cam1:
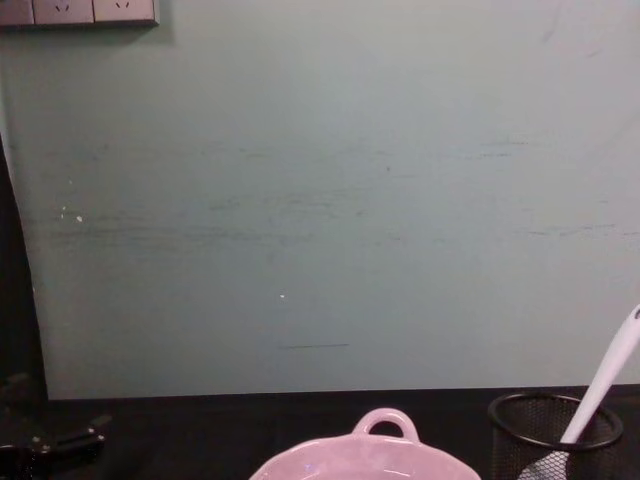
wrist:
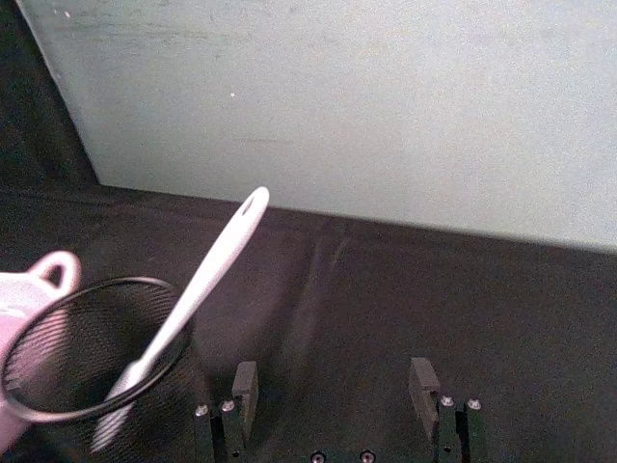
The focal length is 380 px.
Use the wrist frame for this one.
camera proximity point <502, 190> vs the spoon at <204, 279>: The spoon at <204, 279>
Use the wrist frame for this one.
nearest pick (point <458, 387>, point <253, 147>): Point <458, 387>
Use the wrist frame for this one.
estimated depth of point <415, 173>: 721 millimetres
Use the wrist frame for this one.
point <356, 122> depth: 694 millimetres
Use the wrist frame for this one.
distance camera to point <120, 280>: 228 millimetres
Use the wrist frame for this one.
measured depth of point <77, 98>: 840 millimetres
